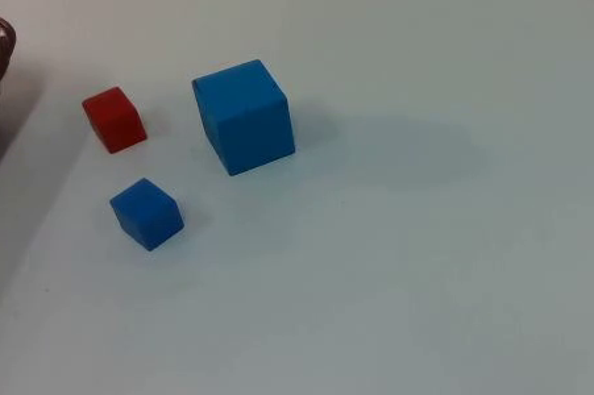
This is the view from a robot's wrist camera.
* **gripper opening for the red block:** 1.2 inches.
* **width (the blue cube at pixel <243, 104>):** 2.2 inches.
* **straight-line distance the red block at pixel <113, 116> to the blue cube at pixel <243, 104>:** 3.9 inches.
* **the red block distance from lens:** 21.7 inches.
